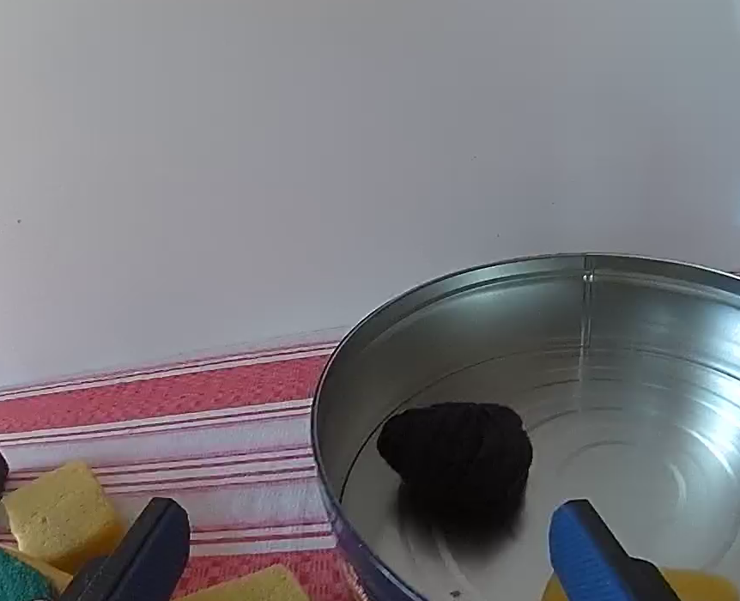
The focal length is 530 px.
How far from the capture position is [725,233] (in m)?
0.403

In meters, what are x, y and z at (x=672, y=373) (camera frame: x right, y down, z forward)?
(0.183, 0.040, 0.279)

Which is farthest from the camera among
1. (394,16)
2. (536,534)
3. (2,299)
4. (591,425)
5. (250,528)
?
(2,299)

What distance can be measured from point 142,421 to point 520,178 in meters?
0.312

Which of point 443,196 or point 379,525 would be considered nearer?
point 379,525

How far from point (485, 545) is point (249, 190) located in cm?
27.1

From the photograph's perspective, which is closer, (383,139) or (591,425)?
(591,425)

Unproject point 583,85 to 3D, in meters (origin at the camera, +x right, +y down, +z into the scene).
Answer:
(0.155, -0.161, 0.343)

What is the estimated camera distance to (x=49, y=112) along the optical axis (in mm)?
310

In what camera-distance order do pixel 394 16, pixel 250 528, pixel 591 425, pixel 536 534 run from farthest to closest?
pixel 394 16 > pixel 591 425 > pixel 250 528 > pixel 536 534

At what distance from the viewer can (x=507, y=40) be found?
32.7 cm

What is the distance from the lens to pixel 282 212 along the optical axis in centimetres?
36.3

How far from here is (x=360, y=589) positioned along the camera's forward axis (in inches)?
5.68

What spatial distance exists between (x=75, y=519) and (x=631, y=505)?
0.250 m

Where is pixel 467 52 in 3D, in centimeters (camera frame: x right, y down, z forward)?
(6.6, -17.1, 32.9)

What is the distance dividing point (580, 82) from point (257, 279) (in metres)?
0.279

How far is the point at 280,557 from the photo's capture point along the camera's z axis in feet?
0.673

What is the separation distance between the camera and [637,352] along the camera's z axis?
0.990 ft

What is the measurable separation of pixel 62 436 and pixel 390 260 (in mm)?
266

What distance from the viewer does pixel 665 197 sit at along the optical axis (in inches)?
15.12

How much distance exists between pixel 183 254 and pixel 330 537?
23.7 centimetres

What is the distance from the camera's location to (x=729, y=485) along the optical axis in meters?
0.196
